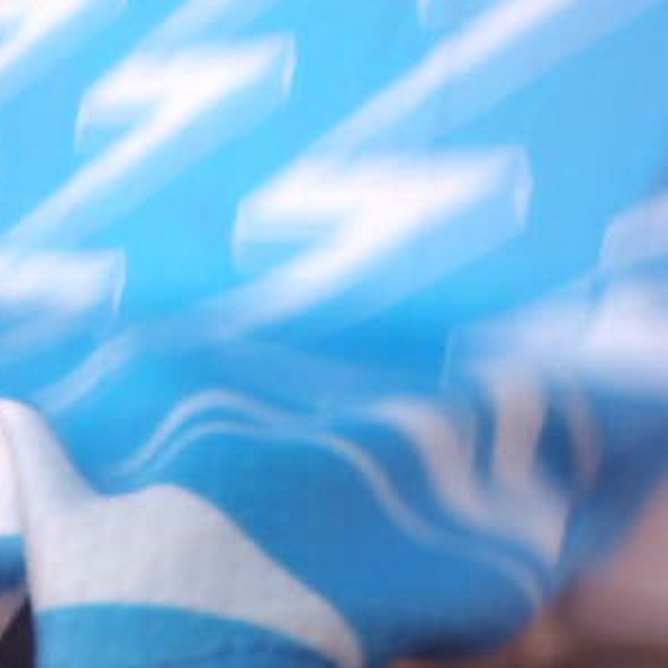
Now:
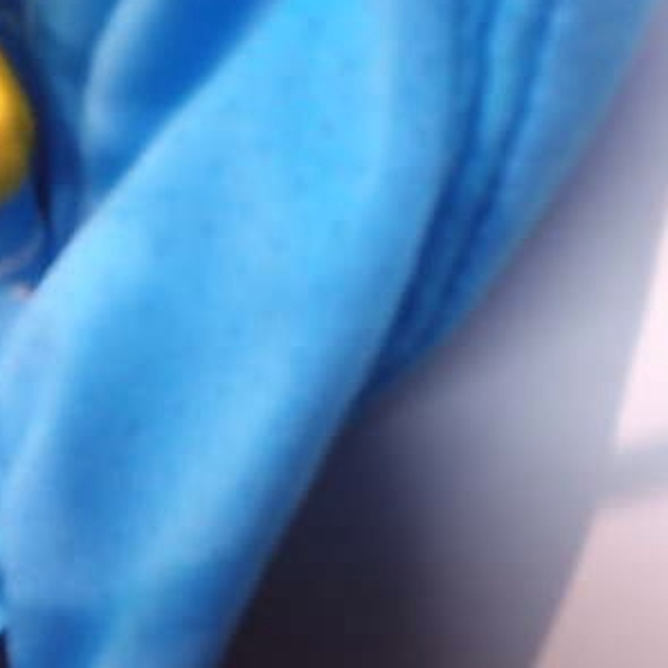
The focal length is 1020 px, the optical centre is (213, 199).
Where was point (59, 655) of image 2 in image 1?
on the gripper
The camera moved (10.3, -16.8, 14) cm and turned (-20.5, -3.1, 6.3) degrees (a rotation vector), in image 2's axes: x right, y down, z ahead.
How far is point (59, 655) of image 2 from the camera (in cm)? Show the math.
Match in image 1: it moves with the camera, so can't triangulate
Depth by eye ≈ 8.3 cm
